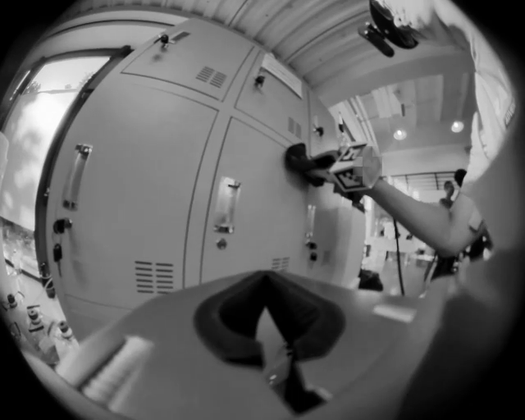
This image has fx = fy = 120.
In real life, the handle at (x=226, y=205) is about 0.110 m long.
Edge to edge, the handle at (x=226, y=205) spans 0.041 m.
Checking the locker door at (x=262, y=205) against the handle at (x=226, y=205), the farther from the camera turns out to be the locker door.
